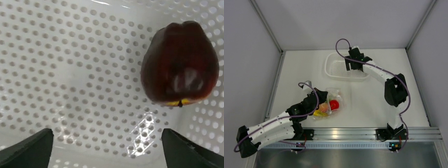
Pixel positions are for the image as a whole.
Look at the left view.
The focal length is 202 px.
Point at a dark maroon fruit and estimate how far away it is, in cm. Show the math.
Position in the image: (180, 62)
Edges: (166, 26), (189, 104)
Apparent size = √((189 - 166)² + (104 - 26)²) = 81 px
True size ≈ 7.2 cm
Distance from the camera = focal length · true size / apparent size = 202 · 7.2 / 81 = 18.0 cm
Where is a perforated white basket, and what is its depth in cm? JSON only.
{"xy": [24, 57], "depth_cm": 23.8}
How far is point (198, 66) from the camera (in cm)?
16.4
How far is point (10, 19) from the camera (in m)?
0.23
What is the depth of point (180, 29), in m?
0.17
